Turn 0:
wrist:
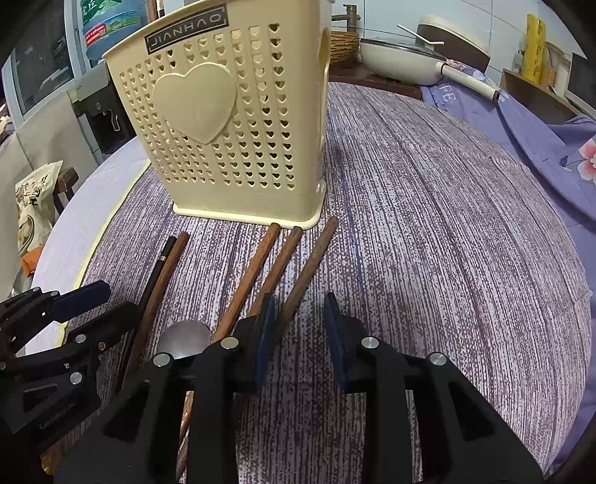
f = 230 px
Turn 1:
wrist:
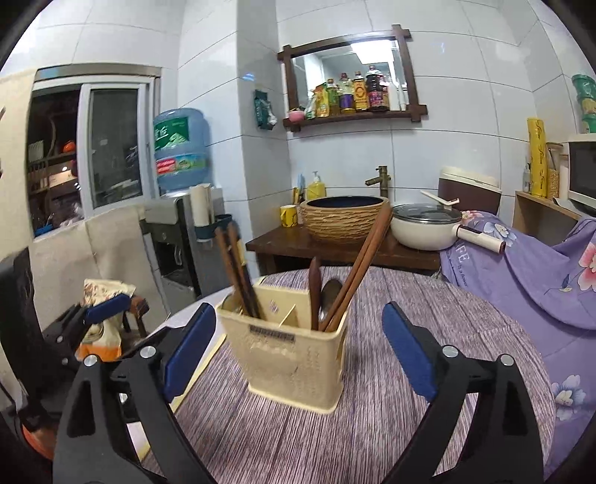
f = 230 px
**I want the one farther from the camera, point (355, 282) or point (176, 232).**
point (176, 232)

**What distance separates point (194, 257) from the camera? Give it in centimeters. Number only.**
95.0

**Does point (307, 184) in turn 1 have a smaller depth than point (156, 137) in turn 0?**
No

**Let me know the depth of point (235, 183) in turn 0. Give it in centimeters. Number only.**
14.7

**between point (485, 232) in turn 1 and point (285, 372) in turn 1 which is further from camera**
point (485, 232) in turn 1

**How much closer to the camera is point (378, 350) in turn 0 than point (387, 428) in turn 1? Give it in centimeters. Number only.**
12.3

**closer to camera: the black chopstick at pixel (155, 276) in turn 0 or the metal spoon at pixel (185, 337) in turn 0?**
metal spoon

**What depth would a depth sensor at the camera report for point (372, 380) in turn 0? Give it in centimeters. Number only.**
6.2

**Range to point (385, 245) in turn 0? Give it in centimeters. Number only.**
15.5

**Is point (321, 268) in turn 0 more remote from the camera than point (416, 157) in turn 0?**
No

